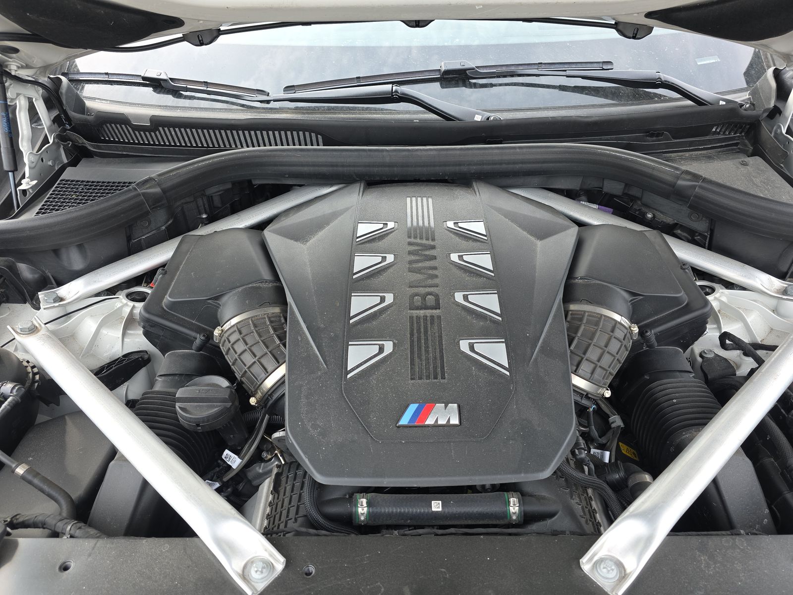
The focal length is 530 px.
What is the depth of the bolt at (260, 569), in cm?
58.0
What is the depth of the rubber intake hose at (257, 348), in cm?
76.0
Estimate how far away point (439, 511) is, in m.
0.621
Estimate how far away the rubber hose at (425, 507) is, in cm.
64.0
